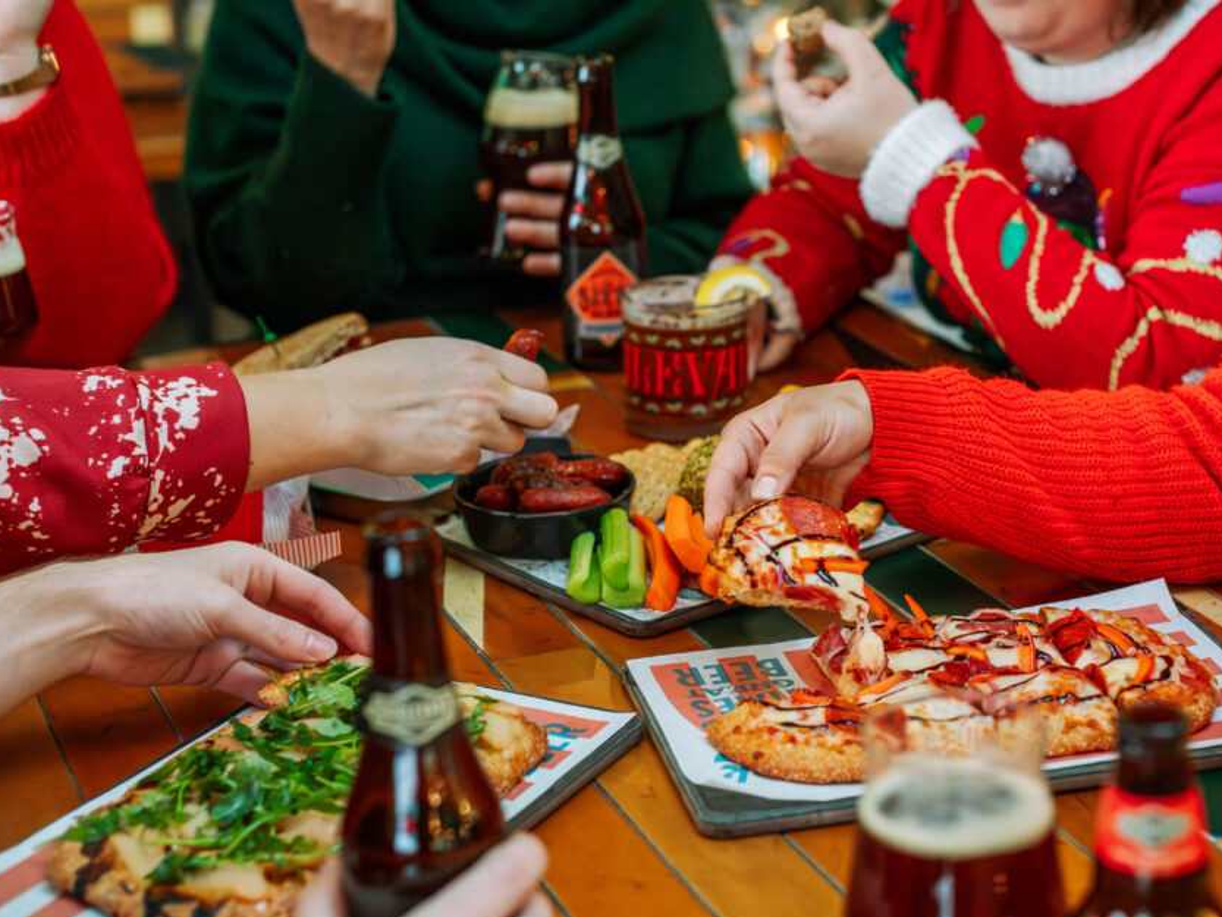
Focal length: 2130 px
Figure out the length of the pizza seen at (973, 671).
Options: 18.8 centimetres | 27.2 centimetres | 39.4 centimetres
27.2 centimetres
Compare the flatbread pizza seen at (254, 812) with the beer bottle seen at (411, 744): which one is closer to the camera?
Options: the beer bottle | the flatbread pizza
the beer bottle
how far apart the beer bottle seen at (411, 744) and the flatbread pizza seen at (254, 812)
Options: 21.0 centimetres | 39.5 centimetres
21.0 centimetres
